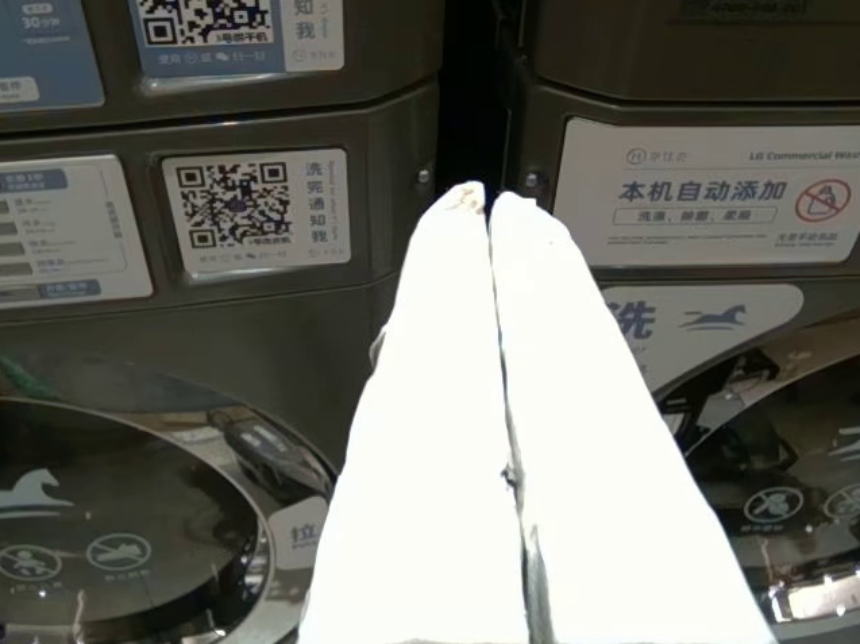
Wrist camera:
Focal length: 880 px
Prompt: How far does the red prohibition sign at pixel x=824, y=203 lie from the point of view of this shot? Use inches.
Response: ~21.3 inches

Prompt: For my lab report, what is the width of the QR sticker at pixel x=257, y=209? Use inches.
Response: ~4.0 inches

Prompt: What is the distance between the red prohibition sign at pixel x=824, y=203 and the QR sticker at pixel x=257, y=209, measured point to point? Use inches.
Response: ~13.6 inches

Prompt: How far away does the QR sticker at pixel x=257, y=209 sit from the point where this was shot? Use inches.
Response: ~20.4 inches

